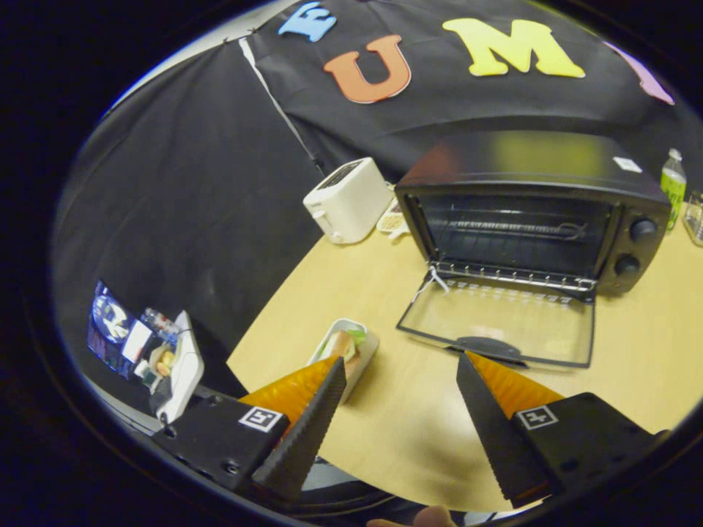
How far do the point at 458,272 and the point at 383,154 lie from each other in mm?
609

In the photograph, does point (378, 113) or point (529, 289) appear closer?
point (529, 289)

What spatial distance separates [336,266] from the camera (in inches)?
22.84

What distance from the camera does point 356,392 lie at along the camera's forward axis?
0.30 meters

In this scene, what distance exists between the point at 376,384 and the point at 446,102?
79.5cm

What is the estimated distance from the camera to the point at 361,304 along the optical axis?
0.44 meters

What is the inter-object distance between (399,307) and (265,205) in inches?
32.02

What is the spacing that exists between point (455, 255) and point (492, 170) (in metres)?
0.18

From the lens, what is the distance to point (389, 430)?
9.21 inches

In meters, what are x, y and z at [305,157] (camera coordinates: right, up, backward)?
(-0.230, 0.534, -0.944)

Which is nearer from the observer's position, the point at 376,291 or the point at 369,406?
the point at 369,406

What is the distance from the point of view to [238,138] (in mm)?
739

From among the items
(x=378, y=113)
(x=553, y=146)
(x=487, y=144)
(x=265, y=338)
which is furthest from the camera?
(x=378, y=113)

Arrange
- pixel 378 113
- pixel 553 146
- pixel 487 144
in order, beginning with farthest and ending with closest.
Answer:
pixel 378 113, pixel 487 144, pixel 553 146

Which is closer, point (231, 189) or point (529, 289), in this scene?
point (529, 289)

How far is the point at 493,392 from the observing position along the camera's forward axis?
3.09 inches

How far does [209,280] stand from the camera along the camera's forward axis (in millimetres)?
897

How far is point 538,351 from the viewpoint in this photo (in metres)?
0.20

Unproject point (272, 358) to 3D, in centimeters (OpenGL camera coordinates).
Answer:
(-18.7, -23.2, -46.0)

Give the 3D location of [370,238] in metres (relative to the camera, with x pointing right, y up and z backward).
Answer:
(0.048, 0.074, -0.600)

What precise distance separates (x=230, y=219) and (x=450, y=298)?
90.1 centimetres

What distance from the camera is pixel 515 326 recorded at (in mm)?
246

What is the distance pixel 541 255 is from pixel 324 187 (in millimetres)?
496
